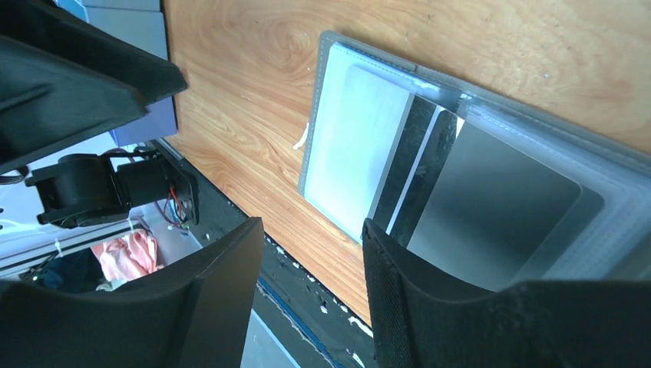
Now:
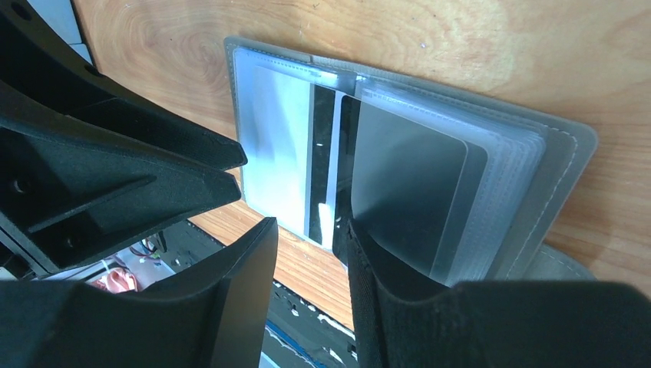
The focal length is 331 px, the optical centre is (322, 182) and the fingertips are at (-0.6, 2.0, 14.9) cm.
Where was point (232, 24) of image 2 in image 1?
[330, 19]
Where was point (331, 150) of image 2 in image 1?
[414, 162]
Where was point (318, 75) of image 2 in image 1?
[420, 86]
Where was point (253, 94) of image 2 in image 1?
[340, 92]
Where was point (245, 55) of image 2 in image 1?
[342, 53]
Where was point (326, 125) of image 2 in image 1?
[416, 136]
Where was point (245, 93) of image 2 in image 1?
[331, 89]
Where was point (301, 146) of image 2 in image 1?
[381, 152]
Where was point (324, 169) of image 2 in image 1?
[401, 179]
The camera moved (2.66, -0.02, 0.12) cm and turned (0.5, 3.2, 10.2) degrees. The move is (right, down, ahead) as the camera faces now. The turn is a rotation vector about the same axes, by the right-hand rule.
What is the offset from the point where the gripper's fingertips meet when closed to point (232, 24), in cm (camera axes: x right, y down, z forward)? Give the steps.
Same point in image 1: (330, 19)
Lens distortion: small
Corrected for the turn = (330, 19) rotated by (-0.5, -3.2, -10.2) degrees = (283, 25)
Parallax in x = 283 - 232 = 51 px
Pixels from centre = 283 - 322 = -39 px
Depth = (focal length * move right - pixels from centre * move ahead) / parallax = (331 * 2.66 - (-39) * 0.12) / 51 = (880.46 - (-4.68)) / 51 = 885.14 / 51 = 17.4 cm
Right of the camera = (x - centre x) * depth / focal length = (232 - 322) * 17.4 / 331 = -4.7 cm
Down from the camera = (y - centre y) * depth / focal length = (24 - 182) * 17.4 / 331 = -8.3 cm
Offset = (right, down, depth) - fingertips = (-4.7, -8.3, 17.4) - (-0.6, 2.0, 14.9) = (-4.1, -10.3, 2.5) cm
Between the fingers? no
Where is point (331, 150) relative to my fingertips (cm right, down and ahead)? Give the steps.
Same point in image 1: (414, 162)
Lens distortion: small
Corrected for the turn = (414, 162) rotated by (-0.5, -3.2, -10.2) degrees = (390, 151)
Parallax in x = 390 - 331 = 59 px
Pixels from centre = 390 - 322 = 68 px
Depth = (focal length * move right - pixels from centre * move ahead) / parallax = (331 * 2.66 - 68 * 0.12) / 59 = (880.46 - 8.16) / 59 = 872.3 / 59 = 14.8 cm
Right of the camera = (x - centre x) * depth / focal length = (331 - 322) * 14.8 / 331 = 0.4 cm
Down from the camera = (y - centre y) * depth / focal length = (150 - 182) * 14.8 / 331 = -1.4 cm
Offset = (right, down, depth) - fingertips = (0.4, -1.4, 14.8) - (-0.6, 2.0, 14.9) = (1.0, -3.4, -0.1) cm
Between the fingers? no
